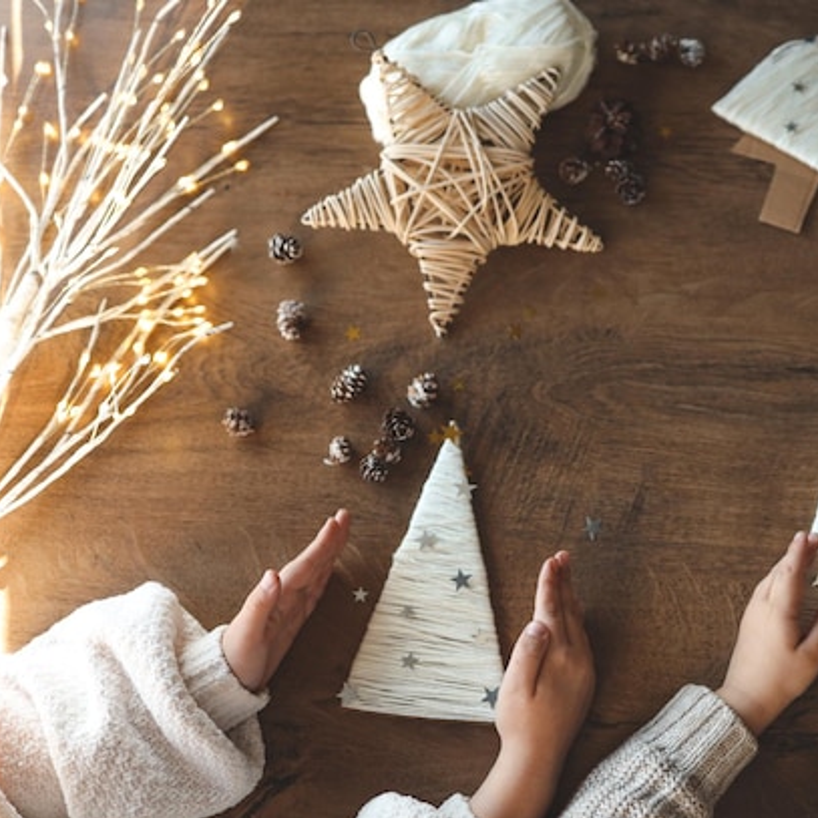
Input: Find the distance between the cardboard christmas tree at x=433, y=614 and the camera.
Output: 114.4 cm
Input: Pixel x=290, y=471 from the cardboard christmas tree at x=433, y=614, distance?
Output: 13.9 cm
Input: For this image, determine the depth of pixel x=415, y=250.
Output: 115.5 cm
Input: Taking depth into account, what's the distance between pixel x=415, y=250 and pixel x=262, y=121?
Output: 15.8 cm
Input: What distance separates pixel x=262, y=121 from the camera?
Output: 121.3 cm
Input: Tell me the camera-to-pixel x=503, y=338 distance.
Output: 118.0 cm
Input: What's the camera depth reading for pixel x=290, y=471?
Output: 117.4 cm
